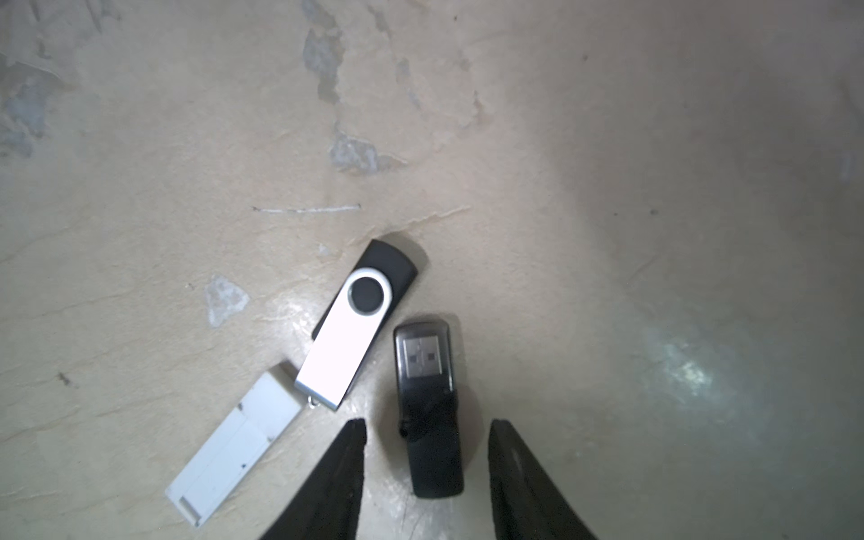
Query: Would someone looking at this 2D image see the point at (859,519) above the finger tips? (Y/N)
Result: N
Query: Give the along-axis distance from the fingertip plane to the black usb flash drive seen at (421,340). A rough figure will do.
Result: 2 cm
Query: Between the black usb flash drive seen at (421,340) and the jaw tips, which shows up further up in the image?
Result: the black usb flash drive seen at (421,340)
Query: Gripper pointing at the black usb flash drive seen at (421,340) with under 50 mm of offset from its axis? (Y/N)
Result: Y
